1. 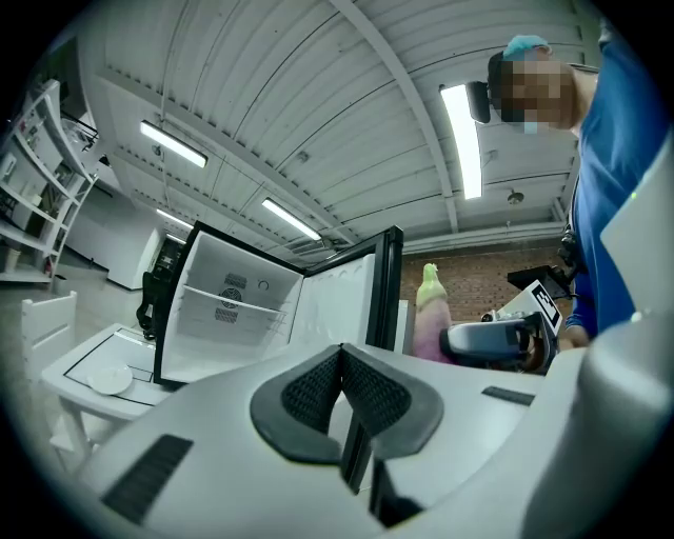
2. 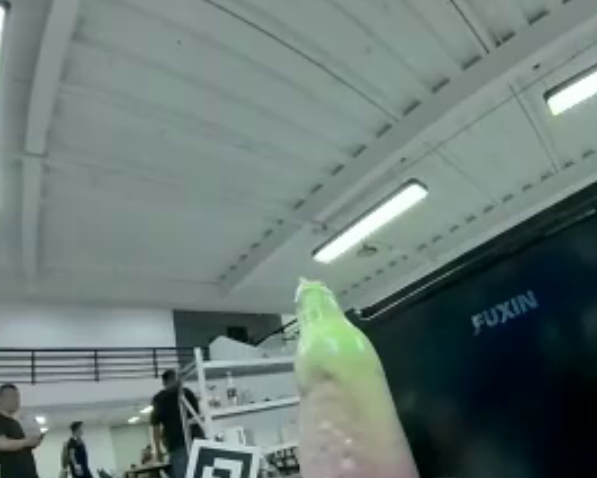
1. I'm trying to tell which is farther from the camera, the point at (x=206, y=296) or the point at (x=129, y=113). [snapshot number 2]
point at (x=206, y=296)
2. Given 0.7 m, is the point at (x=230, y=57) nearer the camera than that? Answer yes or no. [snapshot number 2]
No.
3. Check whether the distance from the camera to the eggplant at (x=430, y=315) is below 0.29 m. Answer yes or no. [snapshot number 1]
Yes.
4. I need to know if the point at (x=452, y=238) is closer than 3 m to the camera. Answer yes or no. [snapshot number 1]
Yes.
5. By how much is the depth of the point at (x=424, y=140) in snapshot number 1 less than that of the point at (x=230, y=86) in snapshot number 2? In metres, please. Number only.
0.64
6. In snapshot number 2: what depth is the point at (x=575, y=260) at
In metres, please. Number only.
0.18
